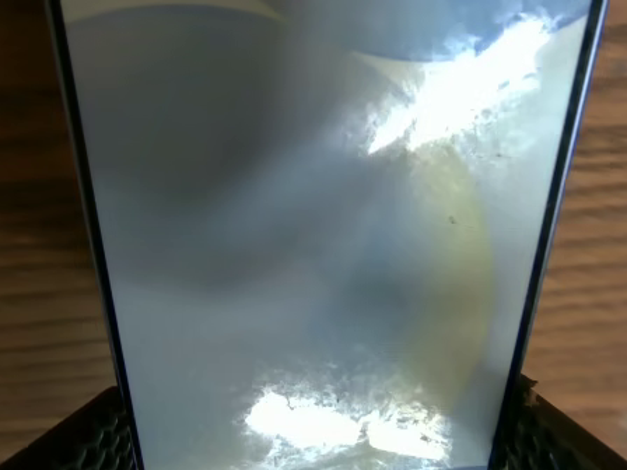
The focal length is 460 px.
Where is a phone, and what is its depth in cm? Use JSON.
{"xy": [322, 140], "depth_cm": 6.7}
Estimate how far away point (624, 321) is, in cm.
14.1
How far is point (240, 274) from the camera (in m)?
0.076
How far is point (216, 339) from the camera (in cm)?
8.1
